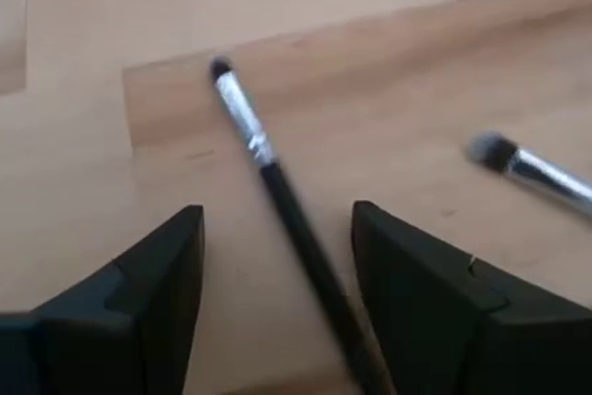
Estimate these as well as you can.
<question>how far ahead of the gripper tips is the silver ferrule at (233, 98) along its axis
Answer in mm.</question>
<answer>19 millimeters</answer>
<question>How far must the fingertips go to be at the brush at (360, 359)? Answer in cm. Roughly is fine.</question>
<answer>3 centimeters</answer>
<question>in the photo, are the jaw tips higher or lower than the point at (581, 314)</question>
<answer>higher</answer>
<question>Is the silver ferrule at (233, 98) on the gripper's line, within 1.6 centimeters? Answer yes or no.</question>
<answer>no</answer>
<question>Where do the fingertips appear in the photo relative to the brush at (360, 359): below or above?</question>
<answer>above</answer>
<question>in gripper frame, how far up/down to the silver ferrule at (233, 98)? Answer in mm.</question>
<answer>28 millimeters up</answer>
